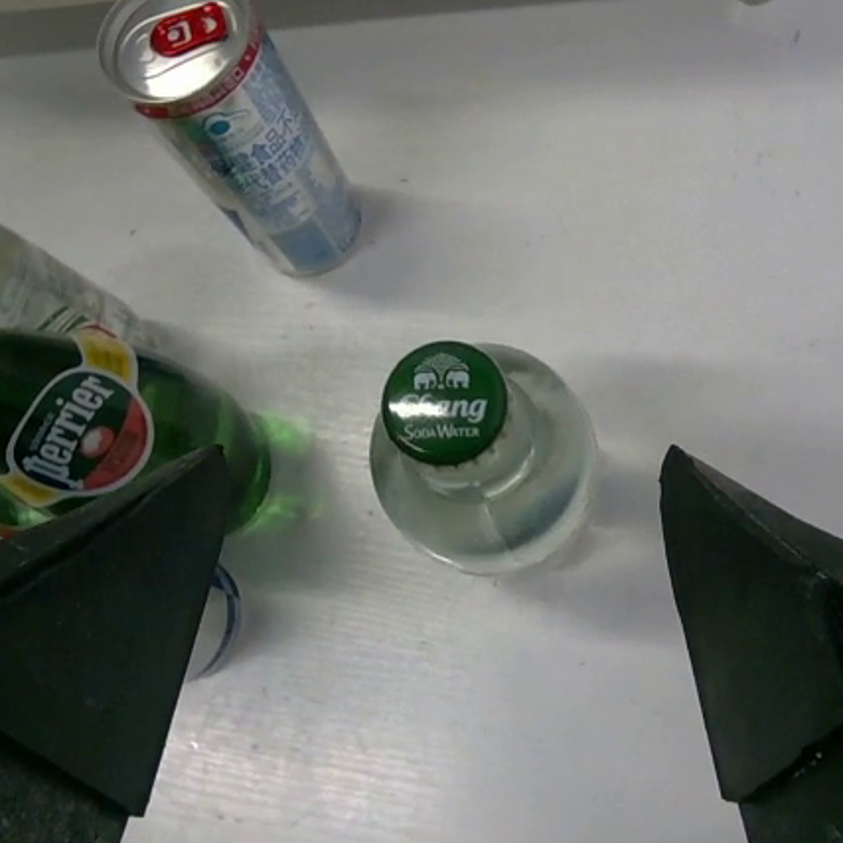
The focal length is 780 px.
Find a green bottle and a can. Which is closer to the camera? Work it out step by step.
Green bottle: at (64, 415), depth ≈ 21.6 cm
Can: at (186, 46), depth ≈ 24.1 cm
Depths: 21.6 < 24.1
Closer: green bottle
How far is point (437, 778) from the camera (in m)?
0.294
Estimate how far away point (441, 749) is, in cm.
29.7
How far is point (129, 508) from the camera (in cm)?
11.1
